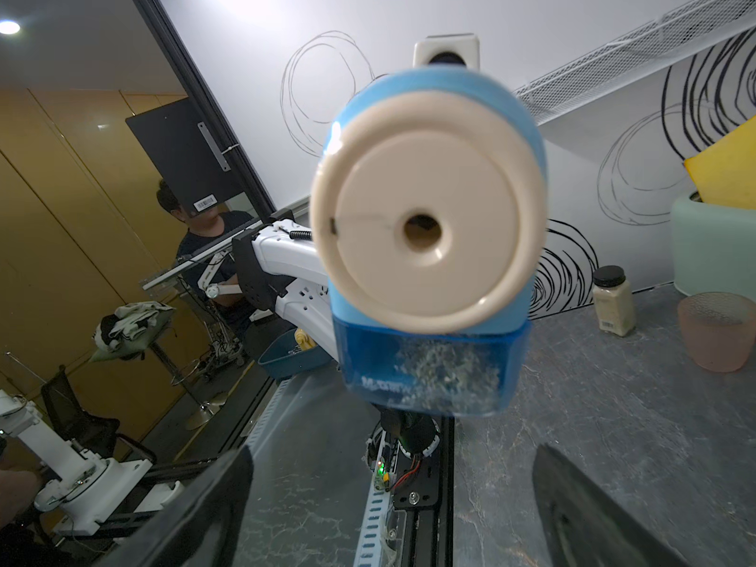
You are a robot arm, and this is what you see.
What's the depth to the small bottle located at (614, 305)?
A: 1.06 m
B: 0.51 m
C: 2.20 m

B

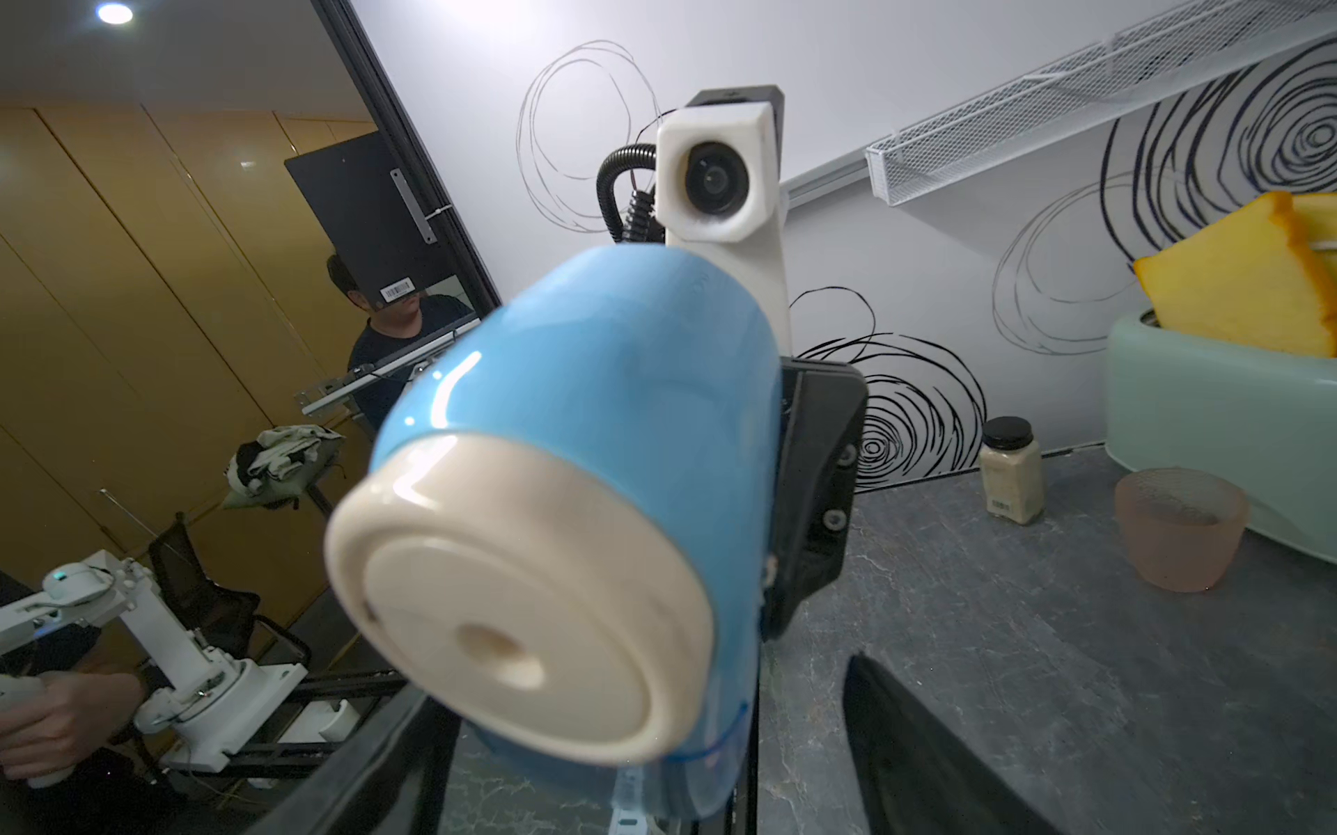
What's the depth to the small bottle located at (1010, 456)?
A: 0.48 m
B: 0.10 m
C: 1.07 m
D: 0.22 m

A

